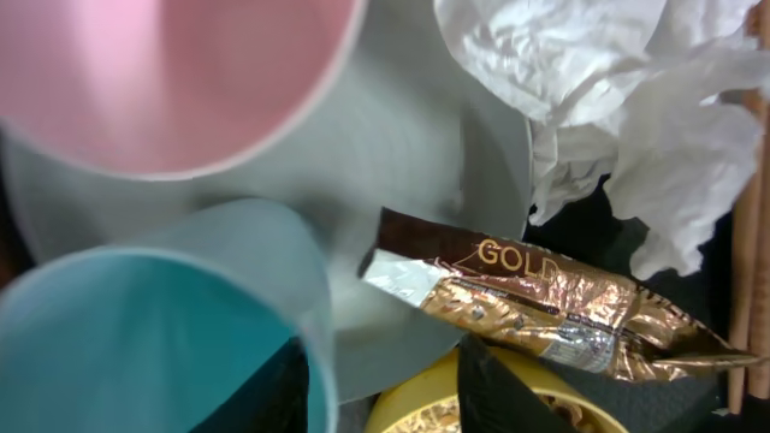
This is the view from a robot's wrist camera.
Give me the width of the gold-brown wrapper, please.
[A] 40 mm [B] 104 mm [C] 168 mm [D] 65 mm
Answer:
A
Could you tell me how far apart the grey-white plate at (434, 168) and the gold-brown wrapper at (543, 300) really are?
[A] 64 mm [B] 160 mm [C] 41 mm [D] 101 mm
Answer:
A
